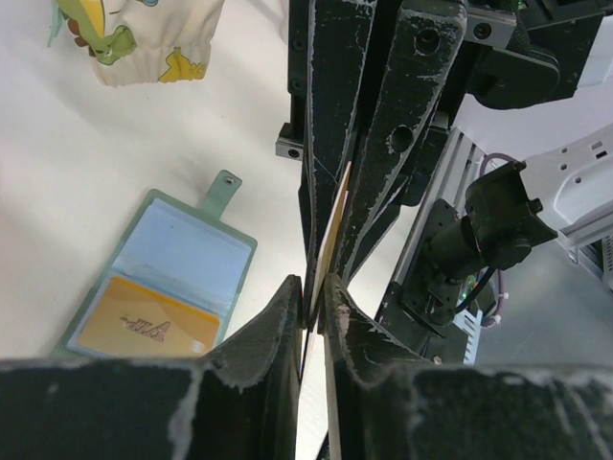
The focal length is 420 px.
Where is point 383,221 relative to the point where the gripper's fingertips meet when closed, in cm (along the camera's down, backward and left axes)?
(-2.3, -4.5, -3.4)

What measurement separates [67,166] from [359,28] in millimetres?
288

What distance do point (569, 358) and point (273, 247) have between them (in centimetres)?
44.4

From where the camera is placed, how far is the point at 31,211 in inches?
11.95

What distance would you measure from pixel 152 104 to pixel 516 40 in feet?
1.062

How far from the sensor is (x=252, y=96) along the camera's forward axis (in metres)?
0.480

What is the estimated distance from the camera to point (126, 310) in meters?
0.294

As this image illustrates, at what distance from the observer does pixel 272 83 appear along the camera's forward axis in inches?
20.10

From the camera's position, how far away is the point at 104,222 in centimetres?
32.7

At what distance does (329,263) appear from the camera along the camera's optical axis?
15.8 centimetres

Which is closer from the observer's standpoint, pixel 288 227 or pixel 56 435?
pixel 56 435

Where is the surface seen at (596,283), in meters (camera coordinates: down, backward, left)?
(0.090, -0.683, -0.493)

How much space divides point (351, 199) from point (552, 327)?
1.773ft

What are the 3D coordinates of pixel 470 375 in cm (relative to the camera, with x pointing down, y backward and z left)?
(1.1, -3.2, -1.3)

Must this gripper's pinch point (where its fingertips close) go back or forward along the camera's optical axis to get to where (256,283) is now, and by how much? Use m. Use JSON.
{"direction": "forward", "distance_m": 0.220}

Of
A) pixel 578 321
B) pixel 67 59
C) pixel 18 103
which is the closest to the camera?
pixel 18 103

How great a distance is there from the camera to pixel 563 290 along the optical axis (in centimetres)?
62.2

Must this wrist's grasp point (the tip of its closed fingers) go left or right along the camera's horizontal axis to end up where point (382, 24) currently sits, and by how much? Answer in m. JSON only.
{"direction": "right", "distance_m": 0.023}

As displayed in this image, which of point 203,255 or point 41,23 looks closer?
point 203,255

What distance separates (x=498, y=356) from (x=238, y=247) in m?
0.335

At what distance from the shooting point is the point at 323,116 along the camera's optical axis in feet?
0.487

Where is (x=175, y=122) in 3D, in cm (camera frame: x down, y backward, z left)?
(-10.5, -40.7, 12.8)

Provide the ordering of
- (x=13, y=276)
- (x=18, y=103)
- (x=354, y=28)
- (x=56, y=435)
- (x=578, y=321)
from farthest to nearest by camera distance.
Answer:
1. (x=578, y=321)
2. (x=18, y=103)
3. (x=13, y=276)
4. (x=354, y=28)
5. (x=56, y=435)

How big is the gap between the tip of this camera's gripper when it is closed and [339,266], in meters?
0.014

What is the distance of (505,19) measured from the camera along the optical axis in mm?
140

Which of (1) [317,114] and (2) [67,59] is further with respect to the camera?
(2) [67,59]

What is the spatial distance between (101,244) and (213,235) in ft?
0.286
